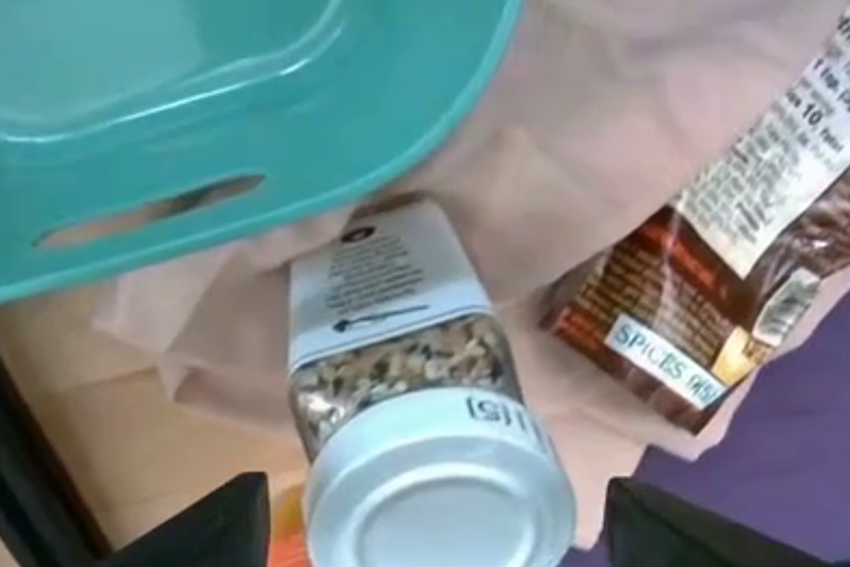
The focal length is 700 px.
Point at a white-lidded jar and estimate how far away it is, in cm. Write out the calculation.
Pixel: (440, 505)
Opposite edges: (312, 465), (516, 376)
Apparent size = sqrt((516 - 312)**2 + (465 - 376)**2) = 223 px
Actual size ~ 3.8 cm
Depth = focal length * actual size / apparent size = 700 * 3.8 / 223 = 11.9 cm
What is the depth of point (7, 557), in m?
0.240
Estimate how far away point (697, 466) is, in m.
0.251
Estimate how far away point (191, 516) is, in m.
0.088
